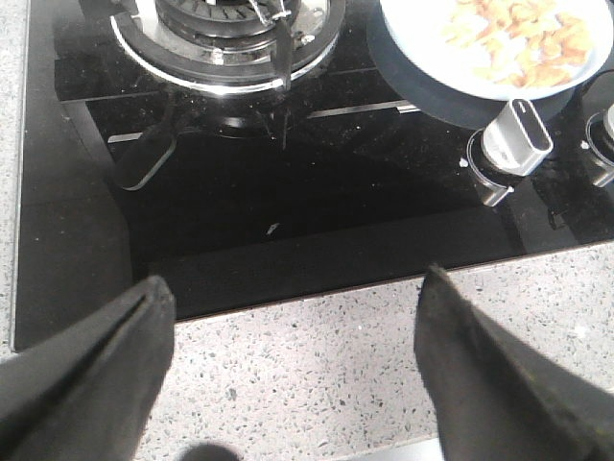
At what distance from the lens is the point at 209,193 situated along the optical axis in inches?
11.82

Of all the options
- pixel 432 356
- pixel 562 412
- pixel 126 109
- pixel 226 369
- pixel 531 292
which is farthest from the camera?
pixel 126 109

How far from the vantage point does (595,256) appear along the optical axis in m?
0.30

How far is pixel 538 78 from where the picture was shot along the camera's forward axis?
0.35m

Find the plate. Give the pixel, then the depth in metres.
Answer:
(422, 48), 0.348 metres

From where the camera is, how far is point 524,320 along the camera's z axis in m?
0.28

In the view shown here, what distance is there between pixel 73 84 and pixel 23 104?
0.114ft

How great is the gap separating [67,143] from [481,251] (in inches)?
10.82

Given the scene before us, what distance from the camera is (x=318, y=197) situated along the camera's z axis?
1.002 feet

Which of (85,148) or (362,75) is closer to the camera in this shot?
(85,148)

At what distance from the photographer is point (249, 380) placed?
0.25 m

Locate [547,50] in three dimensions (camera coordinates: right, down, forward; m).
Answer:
(0.183, -0.121, 0.363)

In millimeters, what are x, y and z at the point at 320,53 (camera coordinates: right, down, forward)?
(10, -118, 357)

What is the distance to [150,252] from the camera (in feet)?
0.92

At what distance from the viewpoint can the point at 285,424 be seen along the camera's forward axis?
246 mm

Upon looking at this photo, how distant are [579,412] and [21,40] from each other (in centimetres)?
40.7

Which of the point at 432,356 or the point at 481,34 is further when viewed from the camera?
the point at 481,34

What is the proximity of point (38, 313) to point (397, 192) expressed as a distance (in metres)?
0.22
